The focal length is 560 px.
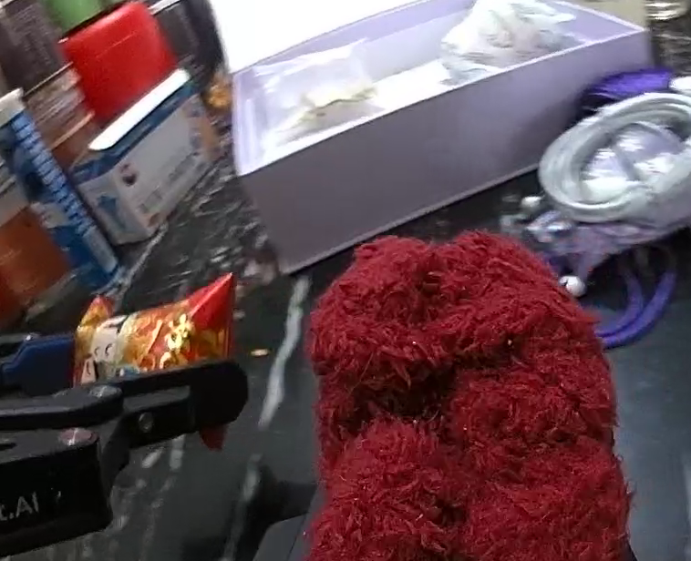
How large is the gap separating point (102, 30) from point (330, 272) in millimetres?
309

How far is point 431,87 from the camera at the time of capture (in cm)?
40.1

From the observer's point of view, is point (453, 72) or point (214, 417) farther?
point (453, 72)

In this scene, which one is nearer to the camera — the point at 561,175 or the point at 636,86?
the point at 561,175

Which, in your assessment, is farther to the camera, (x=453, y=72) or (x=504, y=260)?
(x=453, y=72)

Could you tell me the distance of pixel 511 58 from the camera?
1.094 ft

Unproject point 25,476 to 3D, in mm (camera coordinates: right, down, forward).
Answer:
(-58, 33, 84)

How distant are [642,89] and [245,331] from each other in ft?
0.707

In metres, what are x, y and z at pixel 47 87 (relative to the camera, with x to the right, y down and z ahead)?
(-0.228, -0.145, 0.364)

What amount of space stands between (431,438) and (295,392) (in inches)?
5.78

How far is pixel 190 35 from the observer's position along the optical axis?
0.527 m

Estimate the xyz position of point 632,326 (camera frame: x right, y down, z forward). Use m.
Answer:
(0.100, 0.015, 0.178)

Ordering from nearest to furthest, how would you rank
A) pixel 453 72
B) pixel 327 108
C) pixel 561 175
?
pixel 561 175 < pixel 453 72 < pixel 327 108

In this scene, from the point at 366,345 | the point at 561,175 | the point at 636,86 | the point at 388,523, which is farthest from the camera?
the point at 636,86

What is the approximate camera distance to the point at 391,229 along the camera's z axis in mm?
278

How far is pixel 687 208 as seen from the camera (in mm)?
188

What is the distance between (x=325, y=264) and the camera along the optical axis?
277 mm

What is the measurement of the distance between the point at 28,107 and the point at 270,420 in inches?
12.53

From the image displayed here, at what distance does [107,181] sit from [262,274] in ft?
0.509

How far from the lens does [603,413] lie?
0.252 ft

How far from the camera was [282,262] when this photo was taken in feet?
0.915

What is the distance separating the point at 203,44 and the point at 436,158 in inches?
15.12

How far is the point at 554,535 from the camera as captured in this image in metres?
0.063
